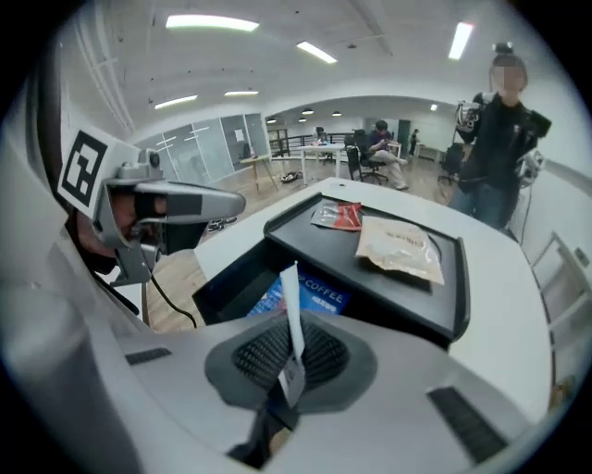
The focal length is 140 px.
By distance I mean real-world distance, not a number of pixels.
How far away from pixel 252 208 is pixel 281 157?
3.902 metres

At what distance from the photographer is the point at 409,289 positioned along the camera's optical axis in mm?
101

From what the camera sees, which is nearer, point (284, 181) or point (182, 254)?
point (182, 254)

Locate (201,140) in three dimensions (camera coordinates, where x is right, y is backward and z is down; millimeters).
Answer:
(-3259, -3573, -3386)

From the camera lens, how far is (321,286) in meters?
0.166

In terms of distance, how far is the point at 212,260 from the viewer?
0.859ft

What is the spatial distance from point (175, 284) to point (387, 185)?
3.575 metres

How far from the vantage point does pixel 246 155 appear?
16.001ft

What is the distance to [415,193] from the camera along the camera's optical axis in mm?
2056

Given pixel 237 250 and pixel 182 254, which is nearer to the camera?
pixel 237 250

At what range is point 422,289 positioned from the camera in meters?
0.098

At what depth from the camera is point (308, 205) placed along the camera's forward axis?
0.231 m

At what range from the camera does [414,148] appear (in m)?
3.179

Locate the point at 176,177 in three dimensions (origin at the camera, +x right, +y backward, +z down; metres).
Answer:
(-3.922, -3.450, -2.037)

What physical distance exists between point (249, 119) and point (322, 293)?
21.341 ft

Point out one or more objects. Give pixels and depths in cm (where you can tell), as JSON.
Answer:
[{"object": "thin white packet", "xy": [290, 315], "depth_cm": 10.0}, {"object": "beige packet", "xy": [400, 247], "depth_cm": 12.1}, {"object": "person", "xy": [496, 156]}]

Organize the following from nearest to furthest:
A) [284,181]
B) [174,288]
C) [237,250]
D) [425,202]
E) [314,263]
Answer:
[314,263]
[237,250]
[425,202]
[174,288]
[284,181]

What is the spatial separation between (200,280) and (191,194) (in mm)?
1392
